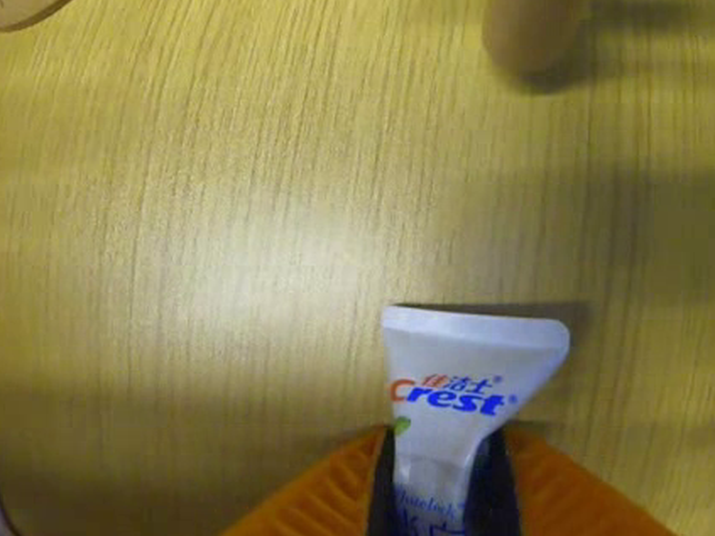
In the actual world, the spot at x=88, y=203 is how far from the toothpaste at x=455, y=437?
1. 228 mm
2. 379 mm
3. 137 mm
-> 3
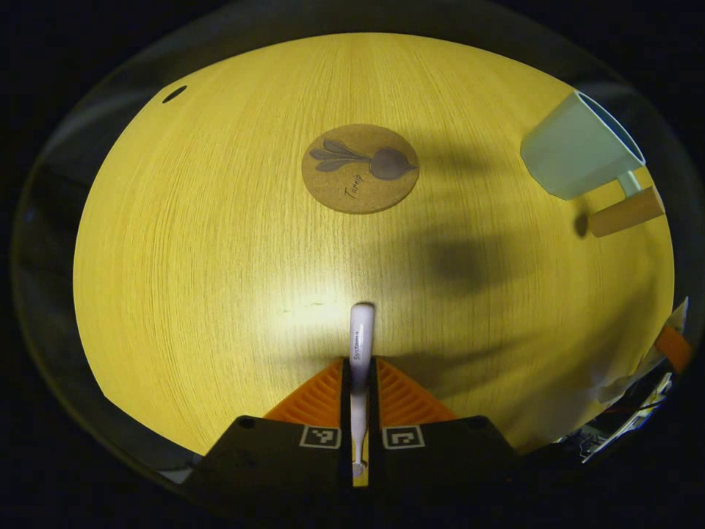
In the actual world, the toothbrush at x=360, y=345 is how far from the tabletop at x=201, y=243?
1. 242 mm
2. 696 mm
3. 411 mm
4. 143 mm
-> 4
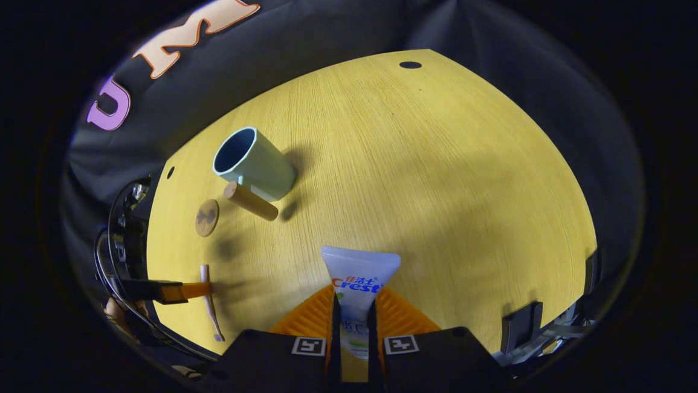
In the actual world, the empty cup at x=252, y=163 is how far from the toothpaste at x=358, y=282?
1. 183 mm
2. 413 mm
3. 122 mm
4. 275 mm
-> 1
